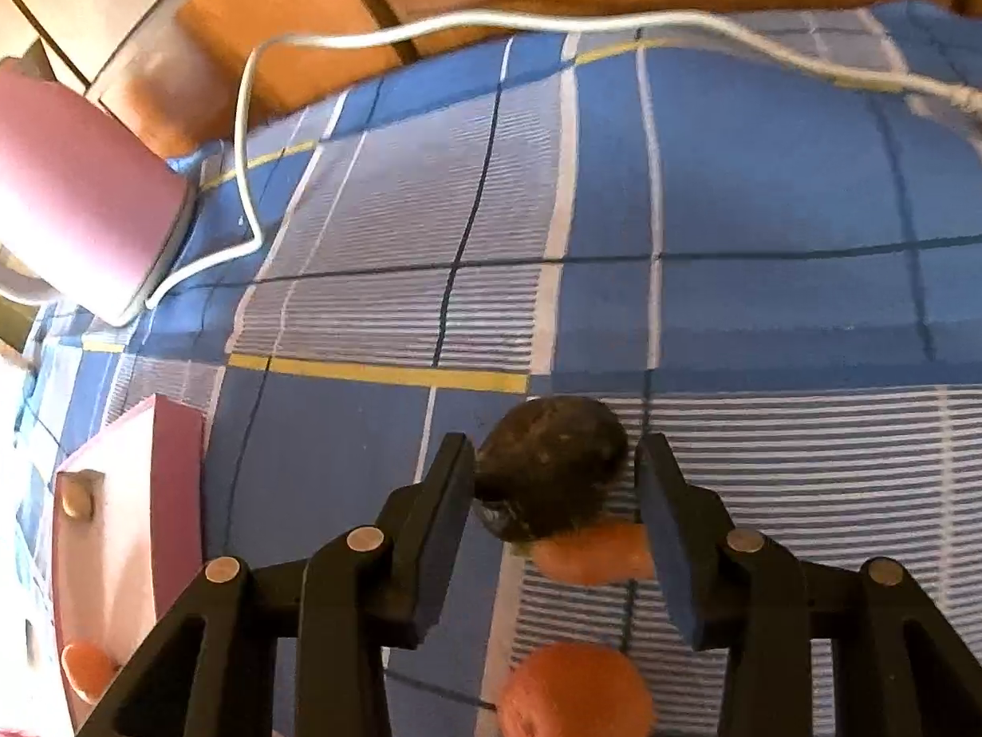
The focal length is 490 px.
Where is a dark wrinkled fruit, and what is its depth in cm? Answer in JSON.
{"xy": [548, 465], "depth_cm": 11.4}
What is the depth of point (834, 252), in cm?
14.8
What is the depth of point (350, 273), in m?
0.215
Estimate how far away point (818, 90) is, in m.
0.152
